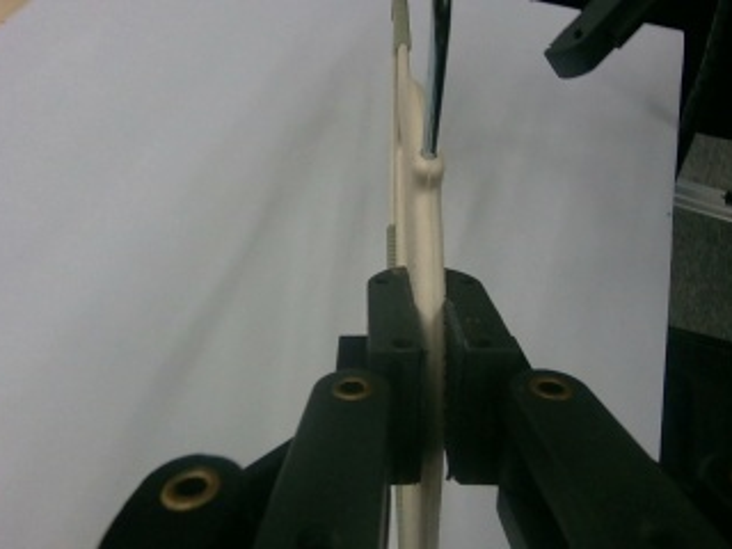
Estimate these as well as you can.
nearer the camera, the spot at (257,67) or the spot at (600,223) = spot at (600,223)
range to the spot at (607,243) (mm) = 296
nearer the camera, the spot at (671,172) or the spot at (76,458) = spot at (76,458)
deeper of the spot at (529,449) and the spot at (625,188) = spot at (625,188)
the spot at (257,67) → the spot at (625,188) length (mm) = 273
